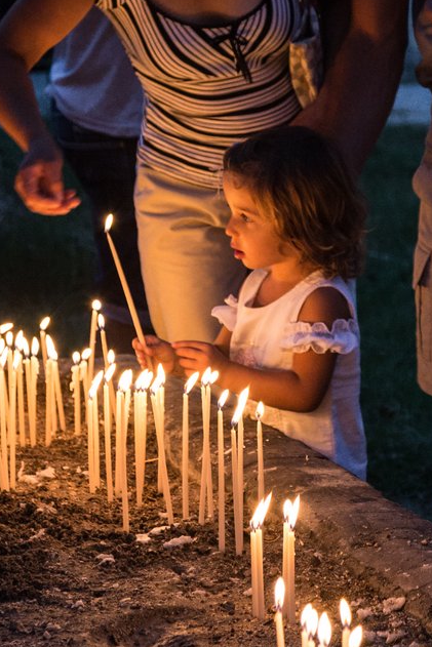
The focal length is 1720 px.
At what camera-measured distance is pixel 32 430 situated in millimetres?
4063

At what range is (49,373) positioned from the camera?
4.01 meters

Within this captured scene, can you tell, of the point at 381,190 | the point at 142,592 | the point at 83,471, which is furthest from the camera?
the point at 381,190

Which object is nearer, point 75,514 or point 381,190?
point 75,514

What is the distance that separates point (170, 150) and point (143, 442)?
862 millimetres

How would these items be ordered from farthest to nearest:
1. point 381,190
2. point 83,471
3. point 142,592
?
point 381,190 > point 83,471 > point 142,592

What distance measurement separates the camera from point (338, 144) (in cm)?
393

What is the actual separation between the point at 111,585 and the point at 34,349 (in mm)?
900

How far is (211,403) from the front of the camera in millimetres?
4019

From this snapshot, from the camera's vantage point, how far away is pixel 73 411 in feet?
14.2

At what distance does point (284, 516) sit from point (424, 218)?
1206mm

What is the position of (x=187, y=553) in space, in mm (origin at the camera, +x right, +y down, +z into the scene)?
(-57, 454, 3399)

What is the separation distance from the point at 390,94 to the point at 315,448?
0.84m

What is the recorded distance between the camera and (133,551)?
11.2 feet

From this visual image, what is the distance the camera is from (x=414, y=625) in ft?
9.59

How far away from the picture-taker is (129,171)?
5.04m

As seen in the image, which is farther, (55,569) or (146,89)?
(146,89)

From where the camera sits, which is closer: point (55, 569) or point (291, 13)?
point (55, 569)

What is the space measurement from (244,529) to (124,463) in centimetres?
29

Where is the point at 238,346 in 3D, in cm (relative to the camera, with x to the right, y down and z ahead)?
(5, 5, 394)

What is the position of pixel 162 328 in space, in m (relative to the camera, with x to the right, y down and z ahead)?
(-0.13, 0.01, 4.35)

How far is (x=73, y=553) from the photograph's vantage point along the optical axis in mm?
3421

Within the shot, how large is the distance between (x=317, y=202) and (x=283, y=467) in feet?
1.90
